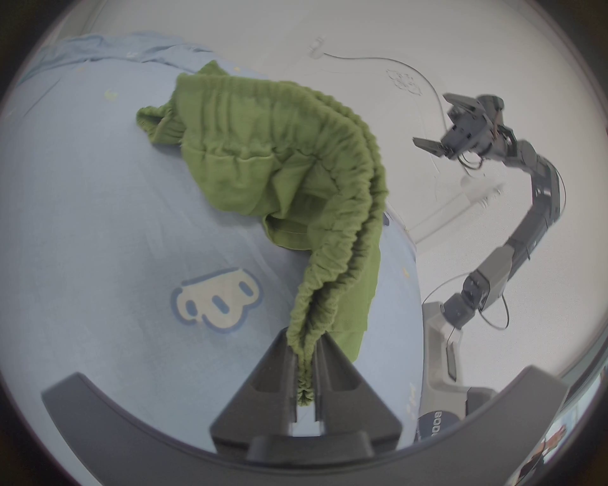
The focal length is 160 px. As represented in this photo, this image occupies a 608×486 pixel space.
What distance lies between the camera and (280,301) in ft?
0.372

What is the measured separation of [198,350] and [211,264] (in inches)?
2.00

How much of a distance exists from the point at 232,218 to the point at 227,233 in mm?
17

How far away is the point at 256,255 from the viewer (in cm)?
12.3

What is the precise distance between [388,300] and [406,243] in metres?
0.525

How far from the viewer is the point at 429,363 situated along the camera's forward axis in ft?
0.753

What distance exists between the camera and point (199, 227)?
0.334ft

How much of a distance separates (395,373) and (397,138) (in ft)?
2.984

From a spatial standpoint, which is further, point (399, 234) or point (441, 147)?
point (399, 234)

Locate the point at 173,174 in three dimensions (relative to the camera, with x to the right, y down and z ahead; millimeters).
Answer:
(-106, -56, 105)

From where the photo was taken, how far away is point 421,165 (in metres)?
0.634

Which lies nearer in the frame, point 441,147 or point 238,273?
point 238,273

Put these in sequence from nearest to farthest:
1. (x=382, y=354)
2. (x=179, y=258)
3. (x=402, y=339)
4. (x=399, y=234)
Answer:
(x=179, y=258), (x=382, y=354), (x=402, y=339), (x=399, y=234)

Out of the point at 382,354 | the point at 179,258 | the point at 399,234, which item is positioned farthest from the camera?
the point at 399,234

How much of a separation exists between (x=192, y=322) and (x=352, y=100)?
1092 mm

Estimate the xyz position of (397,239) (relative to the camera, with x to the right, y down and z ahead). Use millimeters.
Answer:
(347, -15, 560)

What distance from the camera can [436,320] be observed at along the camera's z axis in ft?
1.062

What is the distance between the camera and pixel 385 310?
0.212 m

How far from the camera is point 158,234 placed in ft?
0.259

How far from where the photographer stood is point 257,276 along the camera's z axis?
0.113 meters

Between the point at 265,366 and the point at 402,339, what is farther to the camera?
the point at 402,339

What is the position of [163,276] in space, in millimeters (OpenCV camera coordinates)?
(-75, 18, 71)

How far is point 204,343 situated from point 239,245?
0.070m
